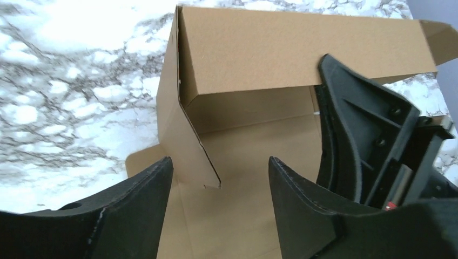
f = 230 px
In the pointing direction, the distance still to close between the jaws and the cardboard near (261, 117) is 171 millimetres.
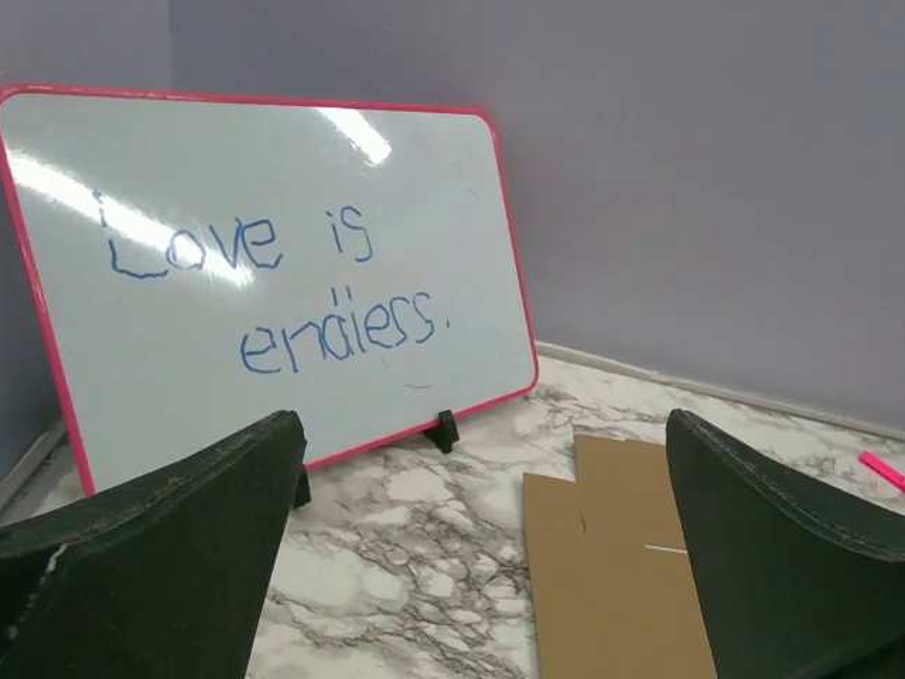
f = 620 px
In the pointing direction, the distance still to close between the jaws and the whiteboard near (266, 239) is 295 millimetres.
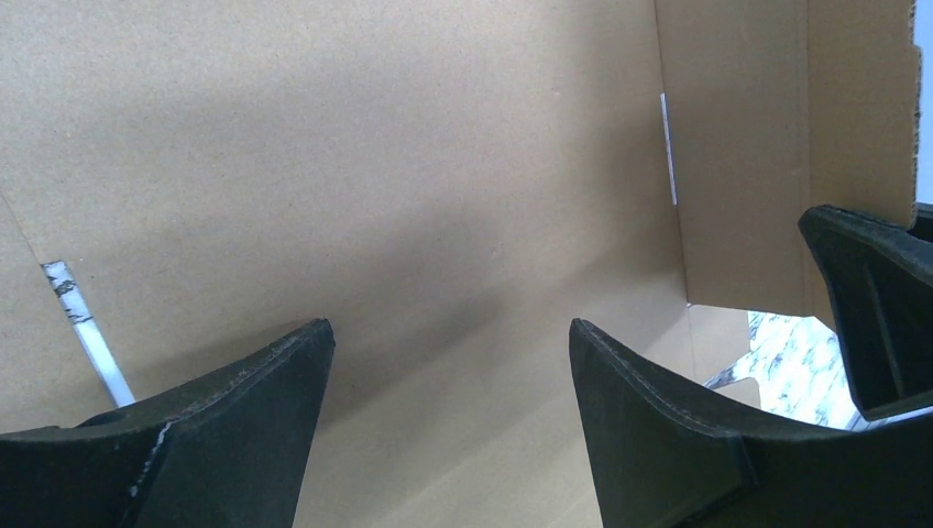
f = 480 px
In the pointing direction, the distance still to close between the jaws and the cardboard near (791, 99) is 100 millimetres.
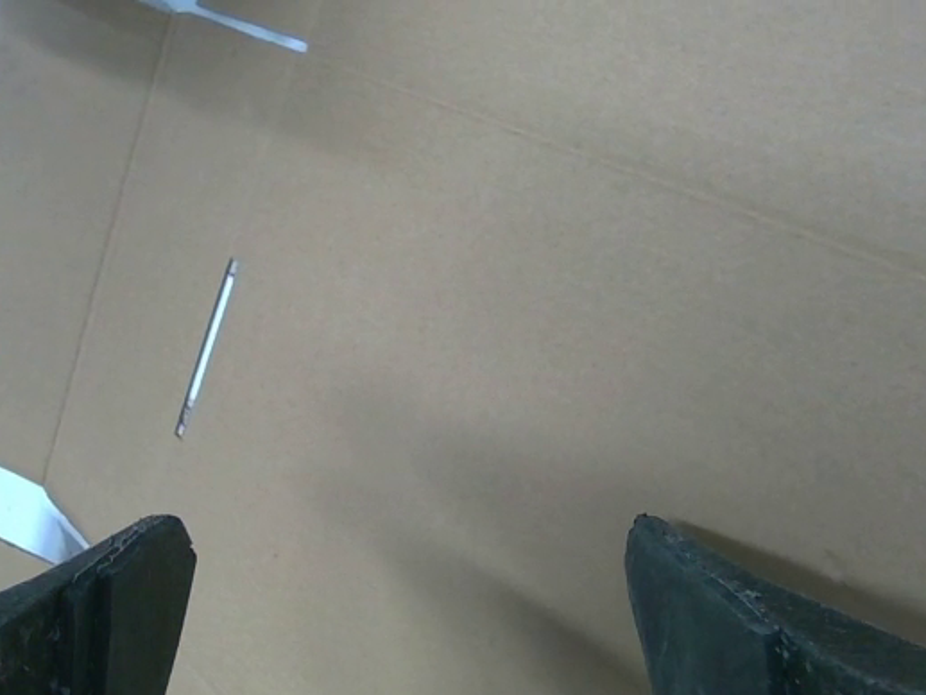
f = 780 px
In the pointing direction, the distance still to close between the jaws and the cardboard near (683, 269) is 39 millimetres.
